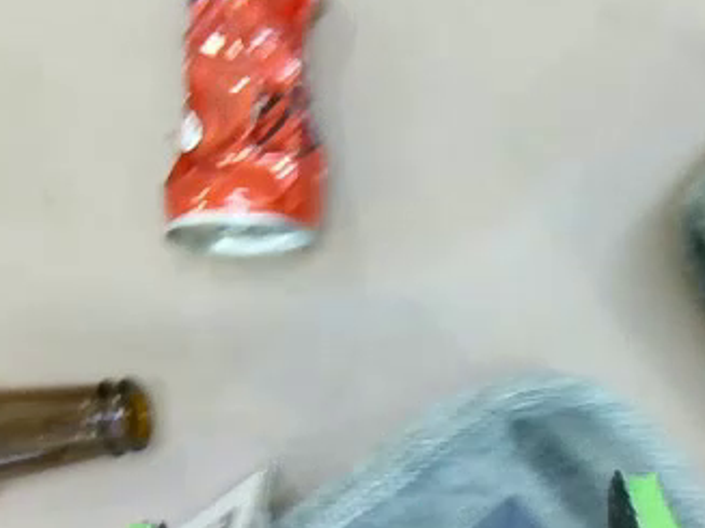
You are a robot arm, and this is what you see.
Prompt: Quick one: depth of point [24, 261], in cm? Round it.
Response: It's 30 centimetres away.

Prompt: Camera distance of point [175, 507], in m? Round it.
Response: The camera is 0.28 metres from point [175, 507].

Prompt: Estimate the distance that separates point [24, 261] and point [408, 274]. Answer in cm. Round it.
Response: Estimated: 16 centimetres.

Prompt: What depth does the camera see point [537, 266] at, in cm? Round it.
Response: Depth: 27 centimetres.

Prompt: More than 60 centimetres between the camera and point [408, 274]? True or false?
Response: False

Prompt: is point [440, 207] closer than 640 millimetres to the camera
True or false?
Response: True

